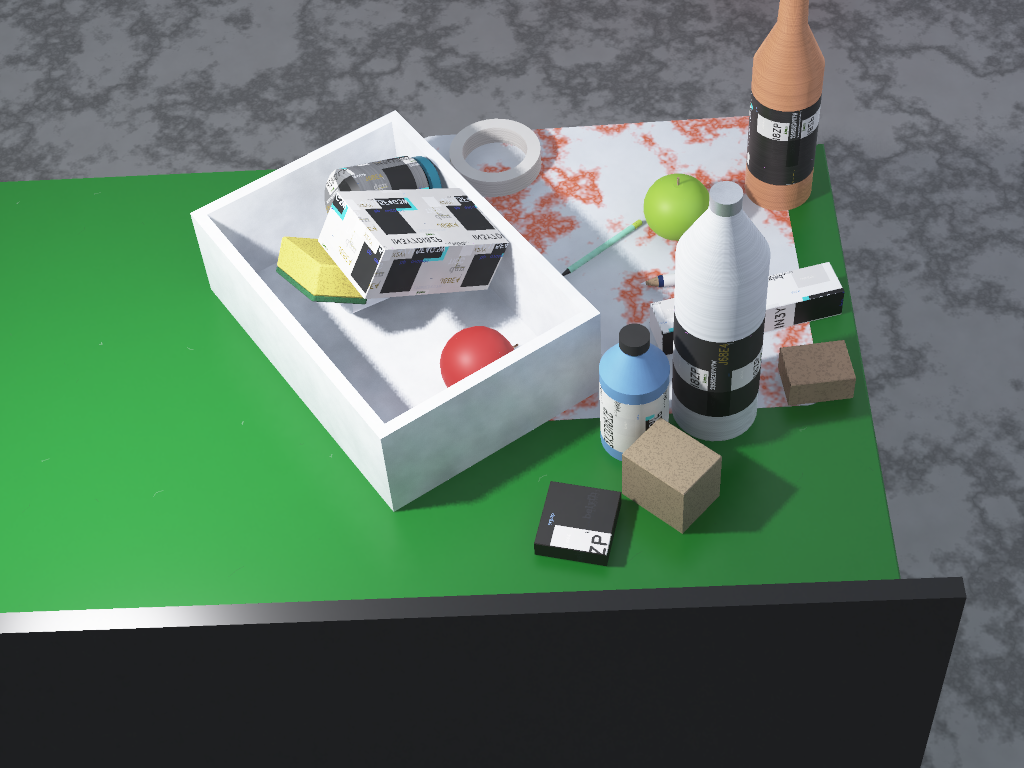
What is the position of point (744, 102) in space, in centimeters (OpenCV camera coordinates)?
(41.0, -49.6, 311.2)

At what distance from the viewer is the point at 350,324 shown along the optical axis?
6.313 feet

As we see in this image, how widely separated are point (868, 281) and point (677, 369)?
1.161 meters

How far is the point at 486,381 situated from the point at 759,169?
45.6 cm

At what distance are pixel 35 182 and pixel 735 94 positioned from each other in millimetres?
1434

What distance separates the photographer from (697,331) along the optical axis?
5.512ft

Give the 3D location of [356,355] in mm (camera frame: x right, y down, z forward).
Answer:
(-167, -31, 1896)

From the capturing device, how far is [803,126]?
1.907 m

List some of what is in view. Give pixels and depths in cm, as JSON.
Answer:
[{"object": "box", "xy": [816, 372], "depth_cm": 180.8}]

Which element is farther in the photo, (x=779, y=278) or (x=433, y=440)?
(x=779, y=278)

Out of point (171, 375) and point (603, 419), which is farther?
point (171, 375)

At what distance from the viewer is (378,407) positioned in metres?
1.849

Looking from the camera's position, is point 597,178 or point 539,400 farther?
point 597,178

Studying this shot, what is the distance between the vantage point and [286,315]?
70.07 inches

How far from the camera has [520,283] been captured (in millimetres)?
1865

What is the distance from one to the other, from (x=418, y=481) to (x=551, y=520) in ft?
0.460

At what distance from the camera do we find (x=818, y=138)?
9.989ft

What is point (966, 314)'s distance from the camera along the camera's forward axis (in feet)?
9.108
